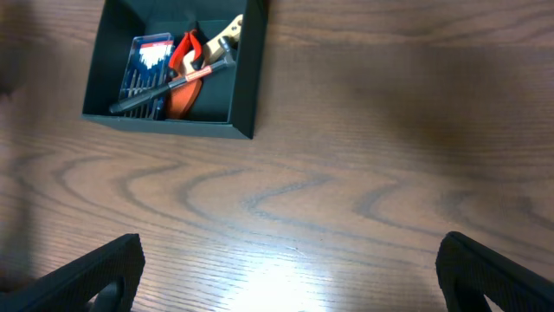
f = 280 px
Question: How far back from the lens is point (36, 247)?
A: 404 mm
B: 287 mm
Answer: A

Question: How far back from the lens is point (482, 121)?
A: 74 mm
B: 680 mm
C: 154 mm
D: 324 mm
Answer: D

Question: How far back from the lens is point (262, 146)?
A: 102 mm
B: 240 mm
C: 367 mm
D: 156 mm
Answer: C

Question: How far back from the lens is point (199, 15)?
A: 404 mm
B: 3706 mm
C: 1770 mm
D: 846 mm
Answer: A

Question: How far back from the lens is point (175, 180)?
A: 260 mm
B: 382 mm
Answer: B

